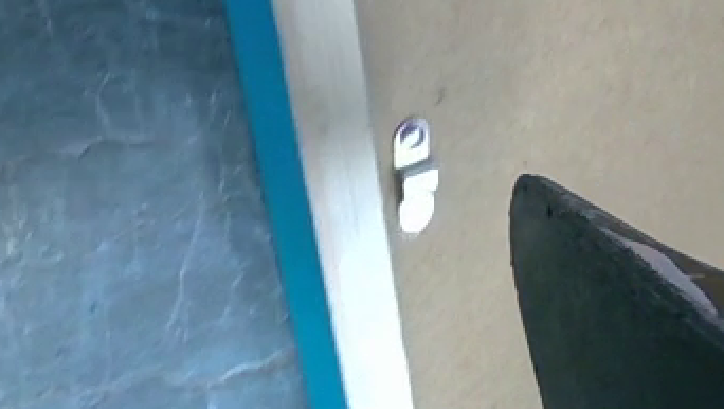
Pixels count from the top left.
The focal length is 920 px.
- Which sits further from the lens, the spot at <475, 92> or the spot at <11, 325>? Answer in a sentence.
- The spot at <475, 92> is more distant.
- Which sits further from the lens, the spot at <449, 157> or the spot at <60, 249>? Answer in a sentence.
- The spot at <449, 157> is more distant.
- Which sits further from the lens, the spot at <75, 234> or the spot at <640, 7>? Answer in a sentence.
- The spot at <640, 7> is more distant.
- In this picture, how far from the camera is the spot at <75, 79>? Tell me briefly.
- About 14.7 cm from the camera.
